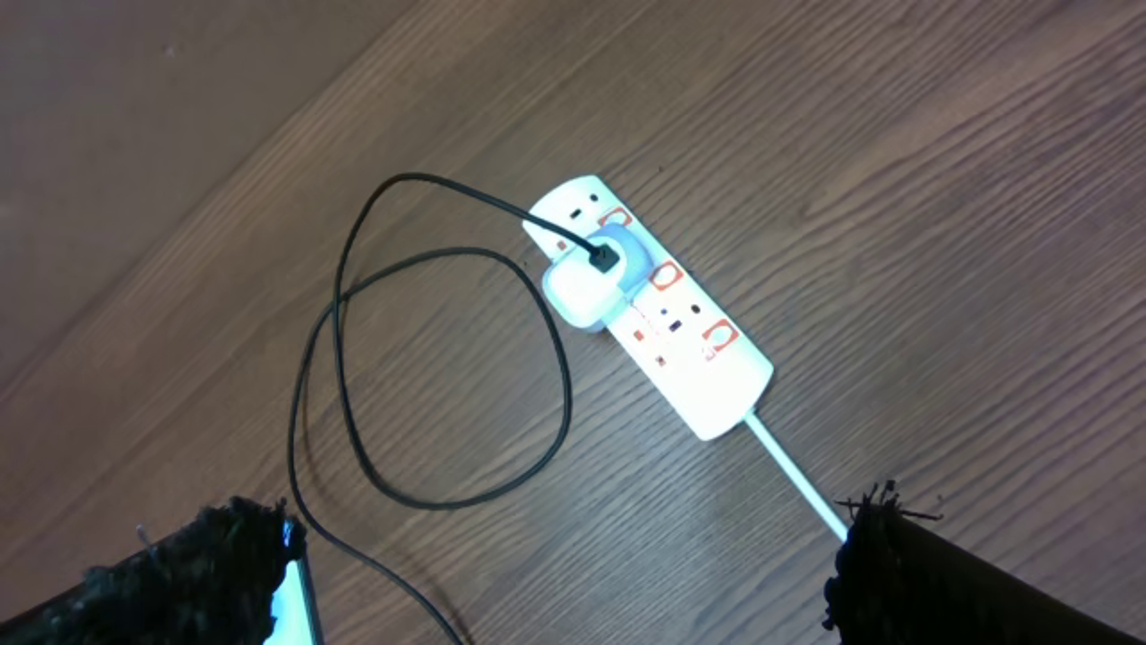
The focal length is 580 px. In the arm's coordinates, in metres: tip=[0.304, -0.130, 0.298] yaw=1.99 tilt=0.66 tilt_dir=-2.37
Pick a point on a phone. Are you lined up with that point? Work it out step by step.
Phone: at (292, 601)
Spot straight below the gripper: (691, 455)
Offset right in the image ≈ -0.306 m
Offset up in the image ≈ -0.116 m
Image right, in the arm's axes = (cos(yaw), sin(yaw)) = (cos(1.99), sin(1.99)) = (-0.407, 0.913)
Image up, in the arm's axes = (-sin(yaw), cos(yaw)) = (-0.913, -0.407)
Move = offset right × image right + offset up × image up = -0.306 × (-0.407, 0.913) + (-0.116) × (-0.913, -0.407) = (0.230, -0.232) m
New position = tip + move = (0.304, -0.130) + (0.230, -0.232) = (0.534, -0.362) m
Length of the move = √(0.230² + (-0.232)²) = 0.327 m
Lined up (within 0.02 m)? 0.327 ≥ 0.02, so no
